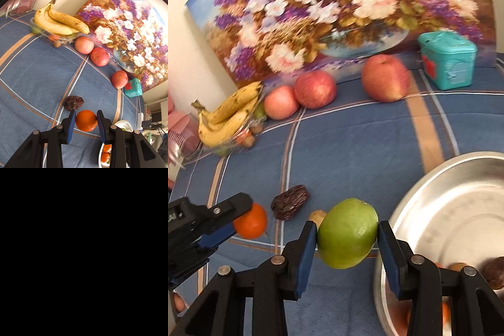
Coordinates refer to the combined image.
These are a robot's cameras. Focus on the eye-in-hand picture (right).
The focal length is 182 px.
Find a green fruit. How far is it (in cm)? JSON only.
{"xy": [348, 233], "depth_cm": 10.4}
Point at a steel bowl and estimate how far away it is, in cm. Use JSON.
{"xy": [479, 183], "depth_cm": 16.4}
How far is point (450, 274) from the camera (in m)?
0.07
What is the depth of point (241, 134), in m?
0.30
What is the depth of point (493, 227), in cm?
14.5
